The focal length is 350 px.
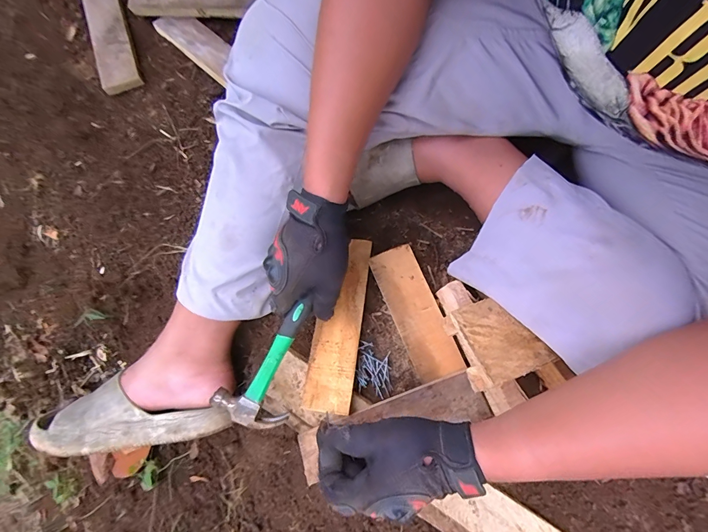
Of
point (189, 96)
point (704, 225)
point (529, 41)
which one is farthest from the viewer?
point (189, 96)

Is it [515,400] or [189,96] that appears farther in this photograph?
[189,96]

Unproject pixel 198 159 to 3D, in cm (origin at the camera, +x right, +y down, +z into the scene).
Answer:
(-25.5, -17.4, 56.8)

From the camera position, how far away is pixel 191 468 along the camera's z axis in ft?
1.949

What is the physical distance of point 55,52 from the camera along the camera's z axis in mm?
668

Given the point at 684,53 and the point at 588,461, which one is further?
the point at 588,461

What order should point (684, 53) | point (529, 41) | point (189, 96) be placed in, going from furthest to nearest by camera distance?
1. point (189, 96)
2. point (529, 41)
3. point (684, 53)

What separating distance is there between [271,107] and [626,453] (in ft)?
1.485

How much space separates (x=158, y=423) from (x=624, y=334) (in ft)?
1.831

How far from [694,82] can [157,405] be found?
0.614 m

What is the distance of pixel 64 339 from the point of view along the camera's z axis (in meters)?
0.716

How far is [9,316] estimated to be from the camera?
2.585 feet

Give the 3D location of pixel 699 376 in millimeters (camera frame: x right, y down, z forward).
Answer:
(265, 85, 265)

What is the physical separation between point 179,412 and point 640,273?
22.23 inches

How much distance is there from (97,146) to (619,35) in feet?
2.359

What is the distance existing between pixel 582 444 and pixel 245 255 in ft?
1.262

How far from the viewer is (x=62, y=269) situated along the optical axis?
2.110 ft

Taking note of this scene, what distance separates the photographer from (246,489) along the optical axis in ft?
1.661

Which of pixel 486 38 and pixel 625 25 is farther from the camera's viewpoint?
pixel 486 38

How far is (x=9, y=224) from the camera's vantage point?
679 mm

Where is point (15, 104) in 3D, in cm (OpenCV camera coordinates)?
(-64.0, -30.5, 65.5)

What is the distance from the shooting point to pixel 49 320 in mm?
724

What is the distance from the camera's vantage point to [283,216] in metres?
0.416
